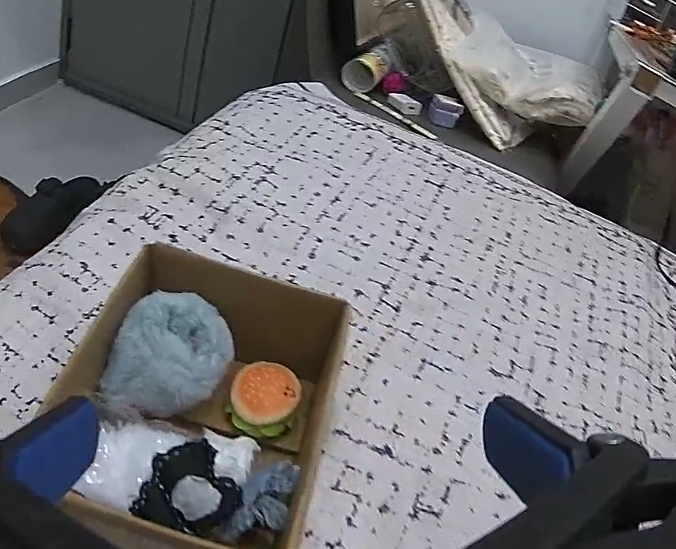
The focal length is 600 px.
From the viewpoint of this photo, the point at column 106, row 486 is 311 mm away.
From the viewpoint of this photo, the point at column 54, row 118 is 1481 mm away.
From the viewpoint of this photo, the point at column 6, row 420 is 366 mm away.
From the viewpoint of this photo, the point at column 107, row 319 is 363 mm away.
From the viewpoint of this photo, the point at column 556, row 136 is 1024 mm away.
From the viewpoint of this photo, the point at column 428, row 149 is 806 mm away.
